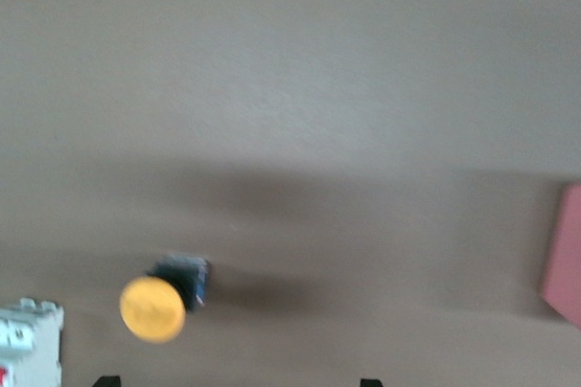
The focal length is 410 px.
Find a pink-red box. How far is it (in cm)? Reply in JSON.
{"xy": [578, 260], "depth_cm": 28.1}
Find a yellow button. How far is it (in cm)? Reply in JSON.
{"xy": [153, 309], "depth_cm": 24.3}
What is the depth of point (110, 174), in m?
0.30
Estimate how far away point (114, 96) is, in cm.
29.1
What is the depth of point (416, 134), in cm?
29.4
